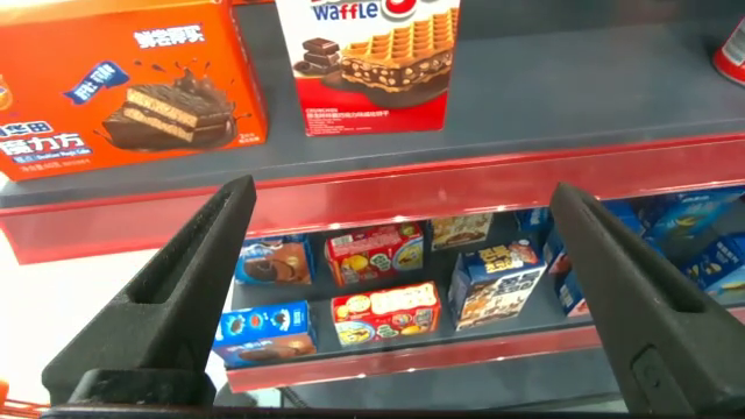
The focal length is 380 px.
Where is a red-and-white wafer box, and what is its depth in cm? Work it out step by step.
Pixel: (373, 58)
Edges: (293, 68), (451, 68)
Size in the image = 451 - 293 = 158 px
True size: about 9.3 cm
Distance = focal length * true size / size in the image = 380 * 9.3 / 158 = 22.4 cm
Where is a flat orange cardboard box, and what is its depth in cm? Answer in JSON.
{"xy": [116, 86], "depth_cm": 21.6}
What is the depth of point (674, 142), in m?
0.260
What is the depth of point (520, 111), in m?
0.272
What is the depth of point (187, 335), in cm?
8.1
